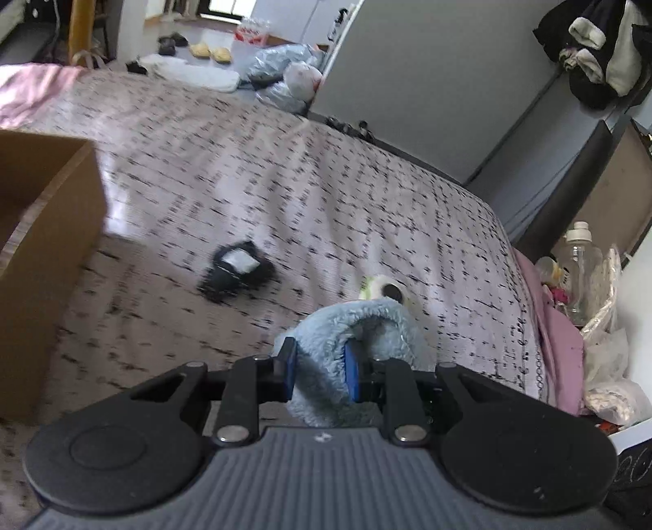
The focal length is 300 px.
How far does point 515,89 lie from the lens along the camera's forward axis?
999 mm

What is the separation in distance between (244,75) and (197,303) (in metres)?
1.64

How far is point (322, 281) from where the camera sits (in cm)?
29.4

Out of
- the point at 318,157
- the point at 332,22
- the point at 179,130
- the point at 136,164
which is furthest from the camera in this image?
the point at 332,22

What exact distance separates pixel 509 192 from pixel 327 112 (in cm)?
92.2

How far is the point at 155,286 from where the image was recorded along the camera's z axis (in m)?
0.22

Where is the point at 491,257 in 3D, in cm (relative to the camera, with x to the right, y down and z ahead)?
(25.6, -2.4, 41.0)

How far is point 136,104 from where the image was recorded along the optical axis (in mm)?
338

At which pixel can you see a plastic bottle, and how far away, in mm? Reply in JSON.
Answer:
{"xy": [578, 261], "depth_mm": 470}

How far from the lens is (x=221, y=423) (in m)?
0.06

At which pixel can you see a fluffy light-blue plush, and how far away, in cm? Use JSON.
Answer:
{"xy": [318, 346], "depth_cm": 13.9}

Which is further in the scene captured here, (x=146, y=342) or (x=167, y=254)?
(x=167, y=254)

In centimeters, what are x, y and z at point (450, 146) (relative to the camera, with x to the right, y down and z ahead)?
(64.2, -63.2, 133.7)

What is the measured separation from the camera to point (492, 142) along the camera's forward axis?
1260mm

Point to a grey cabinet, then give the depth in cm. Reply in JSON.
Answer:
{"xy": [428, 82], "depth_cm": 109.7}

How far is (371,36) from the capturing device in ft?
3.18

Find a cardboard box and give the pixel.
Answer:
(44, 244)

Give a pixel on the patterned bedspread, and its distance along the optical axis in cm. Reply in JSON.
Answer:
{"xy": [326, 195], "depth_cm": 36.3}

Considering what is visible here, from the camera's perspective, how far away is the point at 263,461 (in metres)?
0.05

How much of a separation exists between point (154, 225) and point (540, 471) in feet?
1.00

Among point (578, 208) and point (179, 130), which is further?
point (578, 208)

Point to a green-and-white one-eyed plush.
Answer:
(385, 289)

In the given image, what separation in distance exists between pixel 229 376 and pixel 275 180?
29.9cm
